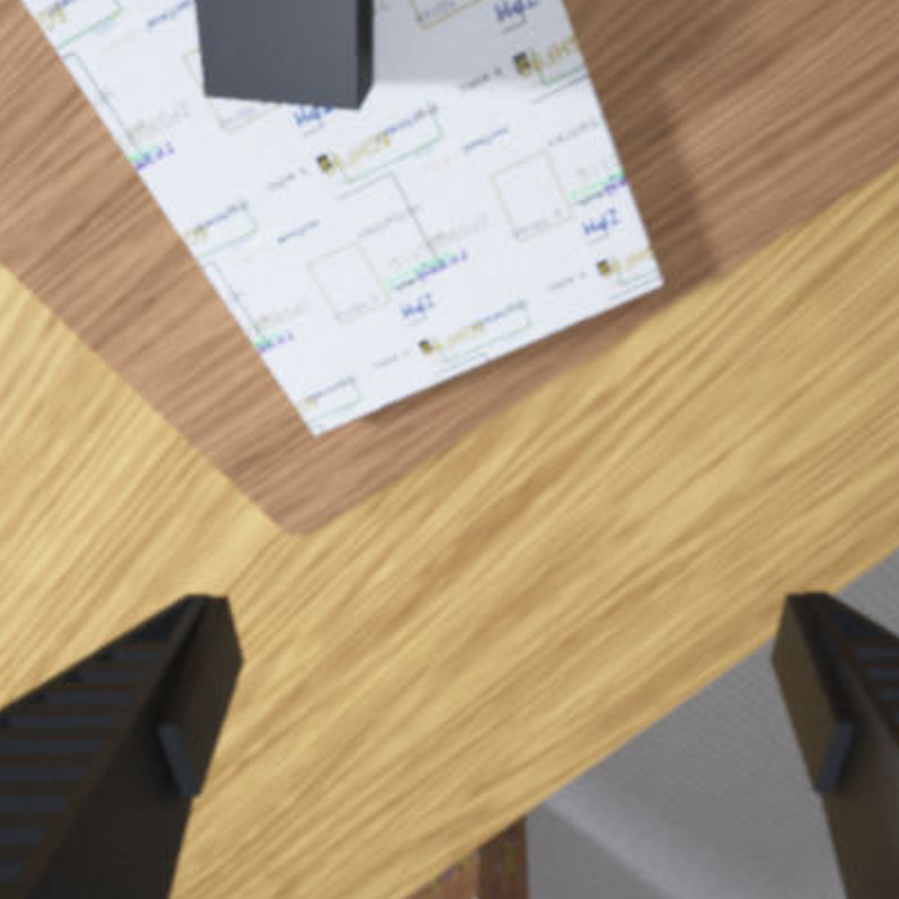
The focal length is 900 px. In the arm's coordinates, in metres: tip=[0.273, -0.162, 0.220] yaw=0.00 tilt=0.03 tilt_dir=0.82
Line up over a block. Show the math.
Block: pixel (284, 7)
Where the gripper would land: (493, 143)
Error right in the picture ≈ -0.061 m
Error up in the picture ≈ 0.048 m
Picture right, in the arm's axes = (cos(yaw), sin(yaw)) = (cos(0.00), sin(0.00)) = (1.000, 0.000)
Picture up, in the arm's axes = (-sin(yaw), cos(yaw)) = (0.000, 1.000)
Move = error right × picture right + error up × picture up = -0.061 × (1.000, 0.000) + 0.048 × (0.000, 1.000) = (-0.061, 0.048) m
Goal = tip + move = (0.273, -0.162) + (-0.061, 0.048) = (0.212, -0.114) m
Length of the move = √((-0.061)² + 0.048²) = 0.078 m
Lined up before moving (within 0.02 m)? 0.078 ≥ 0.02, so no
